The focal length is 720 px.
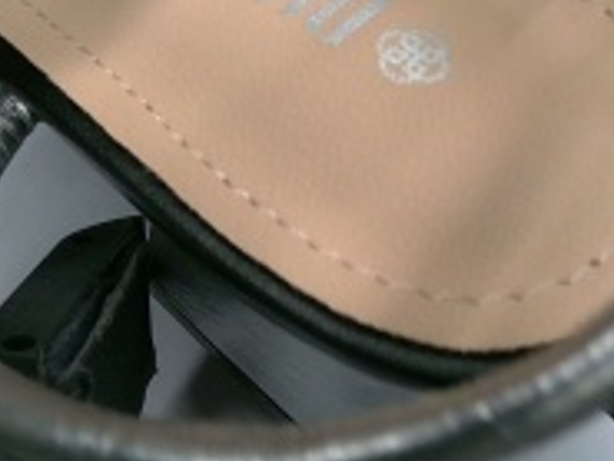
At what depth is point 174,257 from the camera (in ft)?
0.324

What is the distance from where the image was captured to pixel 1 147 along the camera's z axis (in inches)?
3.34

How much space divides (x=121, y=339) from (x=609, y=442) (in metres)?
0.082

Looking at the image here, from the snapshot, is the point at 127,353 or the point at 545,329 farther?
the point at 127,353

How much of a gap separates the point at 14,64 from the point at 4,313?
0.093 ft

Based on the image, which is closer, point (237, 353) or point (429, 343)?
point (429, 343)

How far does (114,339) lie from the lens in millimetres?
83

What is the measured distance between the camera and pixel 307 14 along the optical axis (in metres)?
0.081

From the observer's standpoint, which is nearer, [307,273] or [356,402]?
[307,273]

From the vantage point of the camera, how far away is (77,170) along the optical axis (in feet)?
0.432

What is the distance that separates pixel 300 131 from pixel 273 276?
0.016 metres

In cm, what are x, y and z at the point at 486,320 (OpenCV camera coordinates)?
(1.6, 0.8, 6.5)

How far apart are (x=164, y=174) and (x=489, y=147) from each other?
0.108ft

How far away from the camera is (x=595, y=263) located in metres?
0.066

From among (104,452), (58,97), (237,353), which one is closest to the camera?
(104,452)

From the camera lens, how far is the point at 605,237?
0.219 ft

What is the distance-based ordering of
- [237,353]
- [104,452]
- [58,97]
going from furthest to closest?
[237,353] > [58,97] > [104,452]

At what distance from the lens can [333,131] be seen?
74 millimetres

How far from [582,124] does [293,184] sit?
30 mm

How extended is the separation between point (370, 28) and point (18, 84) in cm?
4.0

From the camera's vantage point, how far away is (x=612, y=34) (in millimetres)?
77

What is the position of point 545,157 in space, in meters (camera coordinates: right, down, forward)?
(0.024, -0.007, 0.071)

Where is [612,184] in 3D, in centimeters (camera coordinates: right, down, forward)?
(2.9, -0.4, 6.9)
